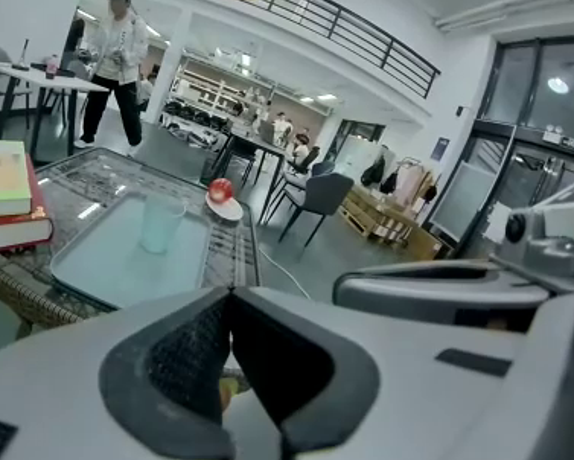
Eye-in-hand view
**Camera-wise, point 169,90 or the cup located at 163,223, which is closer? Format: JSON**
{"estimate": "cup located at 163,223"}

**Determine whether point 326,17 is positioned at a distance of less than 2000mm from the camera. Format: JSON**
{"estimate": false}

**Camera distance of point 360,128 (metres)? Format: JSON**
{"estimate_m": 5.520}

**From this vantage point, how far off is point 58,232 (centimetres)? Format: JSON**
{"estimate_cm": 29.6}

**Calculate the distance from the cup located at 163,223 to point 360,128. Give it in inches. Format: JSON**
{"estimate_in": 239.7}

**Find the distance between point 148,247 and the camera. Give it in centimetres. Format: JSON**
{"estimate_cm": 39.5}

